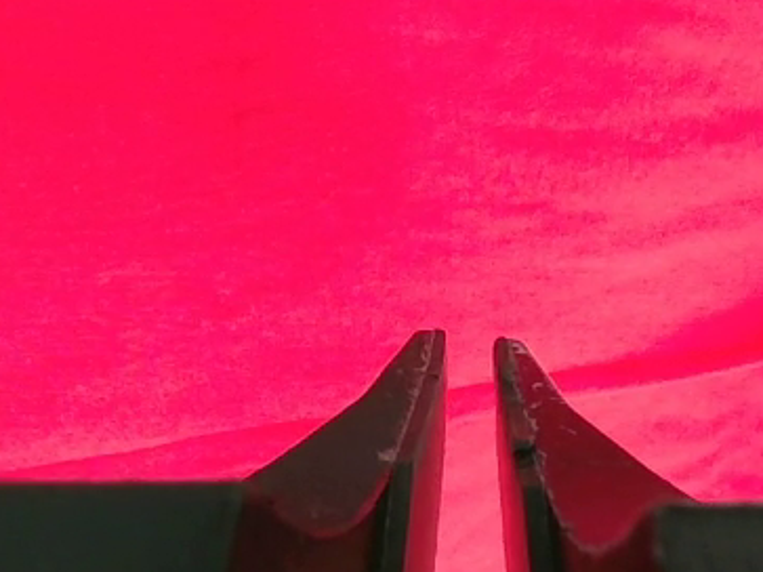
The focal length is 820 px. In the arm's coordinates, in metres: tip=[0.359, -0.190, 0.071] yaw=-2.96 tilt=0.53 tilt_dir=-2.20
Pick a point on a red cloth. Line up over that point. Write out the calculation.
Red cloth: pixel (186, 120)
Where the gripper would land: (382, 220)
Gap right in the picture ≈ -0.040 m
Gap up in the picture ≈ 0.030 m
Picture right, in the arm's axes = (cos(yaw), sin(yaw)) = (cos(-2.96), sin(-2.96)) = (-0.984, -0.181)
Picture up, in the arm's axes = (-sin(yaw), cos(yaw)) = (0.181, -0.984)
Move = gap right × picture right + gap up × picture up = -0.040 × (-0.984, -0.181) + 0.030 × (0.181, -0.984) = (0.045, -0.022) m
New position = tip + move = (0.359, -0.190) + (0.045, -0.022) = (0.404, -0.212) m
Distance to move = √(0.045² + (-0.022)²) = 0.050 m
Already lined up (within 0.02 m)? 0.050 ≥ 0.02, so no
